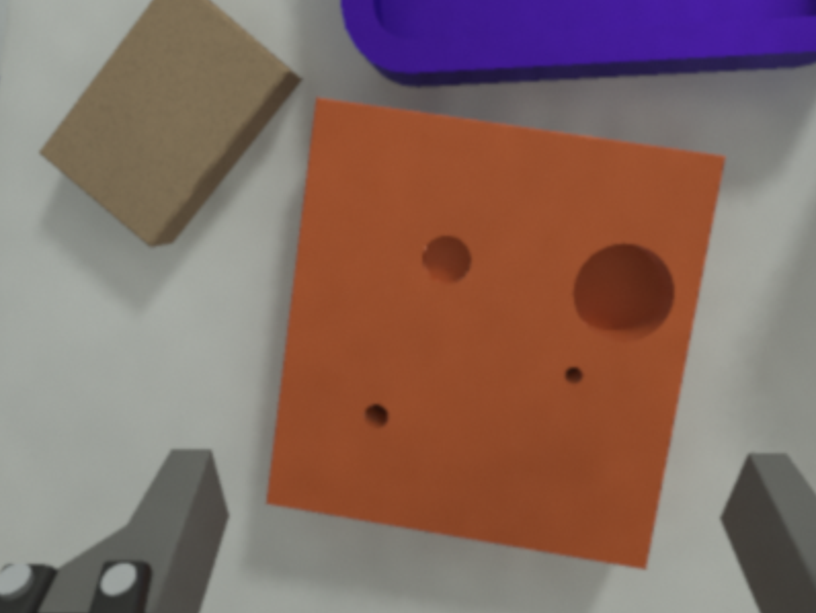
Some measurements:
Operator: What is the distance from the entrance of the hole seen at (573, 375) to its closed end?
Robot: Approx. 9 mm.
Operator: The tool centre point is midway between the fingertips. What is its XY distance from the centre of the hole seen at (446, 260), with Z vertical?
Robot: Approx. 40 mm.
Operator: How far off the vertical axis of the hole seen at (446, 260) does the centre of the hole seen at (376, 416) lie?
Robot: Approx. 45 mm.
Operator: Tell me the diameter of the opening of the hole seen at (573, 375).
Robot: Approx. 5 mm.
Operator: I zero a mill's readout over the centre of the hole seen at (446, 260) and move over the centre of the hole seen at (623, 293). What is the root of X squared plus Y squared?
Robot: Approx. 45 mm.
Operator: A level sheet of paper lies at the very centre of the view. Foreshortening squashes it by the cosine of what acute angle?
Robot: Approx. 12°.
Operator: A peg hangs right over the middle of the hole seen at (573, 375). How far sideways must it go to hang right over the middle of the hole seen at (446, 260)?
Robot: Approx. 44 mm.
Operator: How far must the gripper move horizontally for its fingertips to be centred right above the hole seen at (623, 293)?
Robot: Approx. 47 mm.
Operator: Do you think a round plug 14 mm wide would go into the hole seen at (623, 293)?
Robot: Yep.
